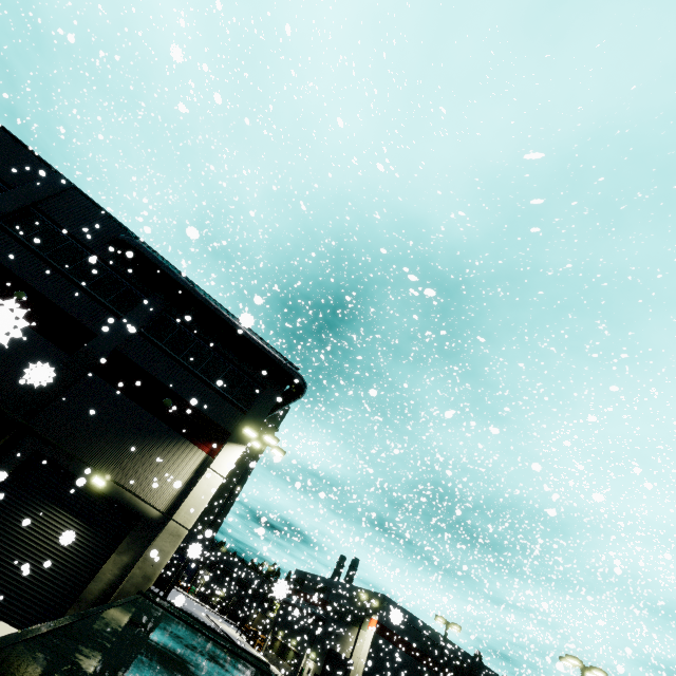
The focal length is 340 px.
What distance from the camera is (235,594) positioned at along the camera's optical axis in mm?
75438

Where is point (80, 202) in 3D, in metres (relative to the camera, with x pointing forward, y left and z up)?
(18.44, 14.03, 7.40)

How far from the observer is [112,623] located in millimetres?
2225

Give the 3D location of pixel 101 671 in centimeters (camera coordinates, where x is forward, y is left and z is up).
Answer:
(147, 102, -145)

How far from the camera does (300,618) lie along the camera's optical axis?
46625 millimetres

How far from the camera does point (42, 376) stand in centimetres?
167

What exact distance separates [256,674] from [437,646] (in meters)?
49.4

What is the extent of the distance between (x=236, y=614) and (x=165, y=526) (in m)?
72.4

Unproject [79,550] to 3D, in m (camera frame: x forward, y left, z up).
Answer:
(13.37, 10.21, -8.42)

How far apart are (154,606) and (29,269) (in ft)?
60.6

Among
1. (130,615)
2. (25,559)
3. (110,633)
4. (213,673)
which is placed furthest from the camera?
(25,559)

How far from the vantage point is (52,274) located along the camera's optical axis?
53.7ft

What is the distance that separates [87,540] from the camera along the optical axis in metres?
13.6

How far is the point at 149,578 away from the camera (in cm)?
1373

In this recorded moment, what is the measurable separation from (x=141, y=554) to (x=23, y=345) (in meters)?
10.2

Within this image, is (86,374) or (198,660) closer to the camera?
(198,660)

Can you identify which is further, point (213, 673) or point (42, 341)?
point (42, 341)

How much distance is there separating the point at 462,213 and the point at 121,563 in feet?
57.3

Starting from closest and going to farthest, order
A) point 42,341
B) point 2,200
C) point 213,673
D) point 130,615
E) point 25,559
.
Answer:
point 213,673, point 130,615, point 25,559, point 42,341, point 2,200

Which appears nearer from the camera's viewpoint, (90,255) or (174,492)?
(174,492)

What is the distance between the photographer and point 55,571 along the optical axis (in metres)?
12.8

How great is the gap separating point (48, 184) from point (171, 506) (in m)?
17.6

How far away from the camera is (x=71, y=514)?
13.6 metres
